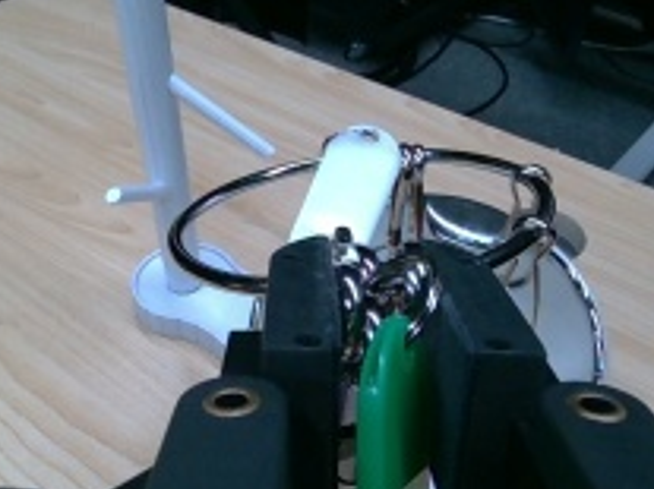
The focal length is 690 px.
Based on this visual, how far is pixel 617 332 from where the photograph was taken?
371 mm

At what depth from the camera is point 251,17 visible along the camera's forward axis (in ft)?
4.840

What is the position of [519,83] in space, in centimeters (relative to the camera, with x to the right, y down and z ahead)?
(48.8, -40.8, 177.0)

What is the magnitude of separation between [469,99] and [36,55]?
130.0cm

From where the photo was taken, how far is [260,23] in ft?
4.944

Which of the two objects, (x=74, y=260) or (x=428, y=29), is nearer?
(x=74, y=260)

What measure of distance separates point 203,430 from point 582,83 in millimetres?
1873

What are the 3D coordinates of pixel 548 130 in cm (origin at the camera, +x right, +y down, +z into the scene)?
(51.6, -26.5, 162.7)

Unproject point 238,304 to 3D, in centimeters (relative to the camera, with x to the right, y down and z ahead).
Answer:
(-4.7, 3.2, 36.5)

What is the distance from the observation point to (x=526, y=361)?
0.250 ft

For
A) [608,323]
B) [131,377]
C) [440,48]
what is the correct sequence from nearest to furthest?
[131,377] → [608,323] → [440,48]

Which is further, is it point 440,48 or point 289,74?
point 440,48

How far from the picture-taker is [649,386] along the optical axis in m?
0.345

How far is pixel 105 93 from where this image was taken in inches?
21.26

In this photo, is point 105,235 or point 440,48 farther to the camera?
point 440,48

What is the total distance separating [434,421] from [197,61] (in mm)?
532

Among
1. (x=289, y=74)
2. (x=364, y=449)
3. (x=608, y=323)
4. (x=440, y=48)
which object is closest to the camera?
(x=364, y=449)

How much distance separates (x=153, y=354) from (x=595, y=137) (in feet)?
4.838

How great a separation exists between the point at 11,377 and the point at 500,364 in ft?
1.082

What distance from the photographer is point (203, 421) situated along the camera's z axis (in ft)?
0.224

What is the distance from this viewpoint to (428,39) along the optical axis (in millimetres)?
1899

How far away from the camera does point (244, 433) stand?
6.7cm

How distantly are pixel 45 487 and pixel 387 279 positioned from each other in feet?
0.869
